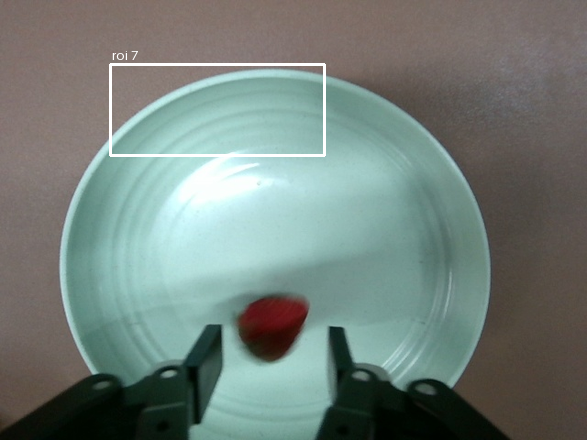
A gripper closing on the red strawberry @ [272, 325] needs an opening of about 3.0 cm.
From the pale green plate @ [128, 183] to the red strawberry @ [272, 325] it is 9.6 cm.
